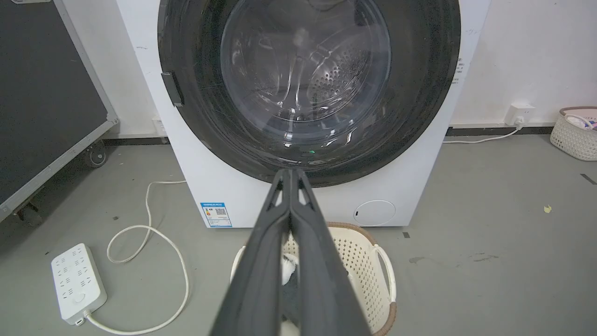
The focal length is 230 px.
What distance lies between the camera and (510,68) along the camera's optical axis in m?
0.90

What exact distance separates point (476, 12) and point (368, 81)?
194mm

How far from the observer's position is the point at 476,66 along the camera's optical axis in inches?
35.15

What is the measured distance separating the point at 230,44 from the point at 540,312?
0.89 m

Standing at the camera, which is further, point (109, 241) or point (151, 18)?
point (109, 241)

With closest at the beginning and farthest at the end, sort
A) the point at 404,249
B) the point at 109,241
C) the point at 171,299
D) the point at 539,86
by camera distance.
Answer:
the point at 171,299, the point at 404,249, the point at 109,241, the point at 539,86

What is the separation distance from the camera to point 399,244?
0.66 metres

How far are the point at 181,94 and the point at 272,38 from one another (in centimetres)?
19.5

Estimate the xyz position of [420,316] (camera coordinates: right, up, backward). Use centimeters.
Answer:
(28.6, -35.2, -50.8)

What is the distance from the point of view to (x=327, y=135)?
1.635 feet

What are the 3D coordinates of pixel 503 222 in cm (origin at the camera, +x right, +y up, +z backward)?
(65.1, -18.9, -68.9)

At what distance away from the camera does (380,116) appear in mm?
426

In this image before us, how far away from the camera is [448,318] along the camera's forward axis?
0.50 meters

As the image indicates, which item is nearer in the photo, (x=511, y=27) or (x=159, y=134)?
(x=511, y=27)

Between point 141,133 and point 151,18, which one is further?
point 141,133

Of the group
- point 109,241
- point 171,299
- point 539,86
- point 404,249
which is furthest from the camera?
point 539,86

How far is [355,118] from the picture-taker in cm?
47.8

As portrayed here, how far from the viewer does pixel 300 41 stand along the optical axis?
1.354 ft

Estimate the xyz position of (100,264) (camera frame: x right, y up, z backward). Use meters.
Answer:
(-0.581, -0.302, -0.654)

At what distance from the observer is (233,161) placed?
1.624 feet

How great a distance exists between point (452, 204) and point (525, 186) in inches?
12.67

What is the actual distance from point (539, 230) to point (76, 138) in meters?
1.69

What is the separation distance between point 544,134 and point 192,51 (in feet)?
5.11
